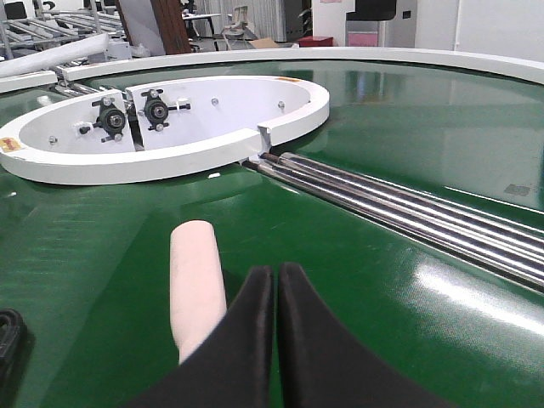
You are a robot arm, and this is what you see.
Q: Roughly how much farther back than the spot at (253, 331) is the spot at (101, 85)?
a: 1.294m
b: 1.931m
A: a: 1.294m
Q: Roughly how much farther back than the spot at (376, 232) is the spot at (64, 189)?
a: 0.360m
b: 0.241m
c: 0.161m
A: c: 0.161m
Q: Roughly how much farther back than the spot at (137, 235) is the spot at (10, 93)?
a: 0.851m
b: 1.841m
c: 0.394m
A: a: 0.851m
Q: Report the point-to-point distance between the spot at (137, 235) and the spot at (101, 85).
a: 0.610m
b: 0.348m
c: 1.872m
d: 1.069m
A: d: 1.069m
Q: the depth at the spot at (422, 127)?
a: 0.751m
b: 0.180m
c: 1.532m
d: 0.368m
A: a: 0.751m
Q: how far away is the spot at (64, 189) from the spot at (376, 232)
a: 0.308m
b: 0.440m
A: b: 0.440m
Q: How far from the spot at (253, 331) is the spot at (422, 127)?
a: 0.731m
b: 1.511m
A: a: 0.731m
